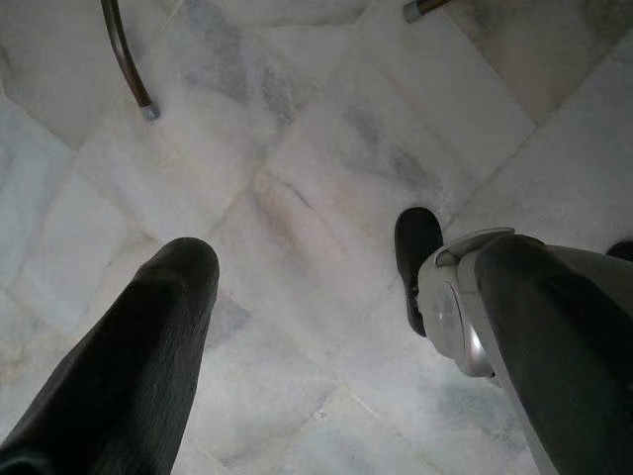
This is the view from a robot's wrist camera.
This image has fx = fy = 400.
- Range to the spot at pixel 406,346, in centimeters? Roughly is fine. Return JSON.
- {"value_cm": 61}
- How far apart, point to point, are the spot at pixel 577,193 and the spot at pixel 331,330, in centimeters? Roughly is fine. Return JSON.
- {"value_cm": 41}
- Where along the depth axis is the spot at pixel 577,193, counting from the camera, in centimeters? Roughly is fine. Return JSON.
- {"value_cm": 57}
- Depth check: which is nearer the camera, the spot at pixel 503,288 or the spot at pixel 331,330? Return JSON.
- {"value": "spot at pixel 503,288"}
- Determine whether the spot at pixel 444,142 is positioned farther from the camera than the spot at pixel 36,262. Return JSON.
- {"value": false}
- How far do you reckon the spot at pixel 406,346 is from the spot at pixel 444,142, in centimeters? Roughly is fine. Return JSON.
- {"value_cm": 31}
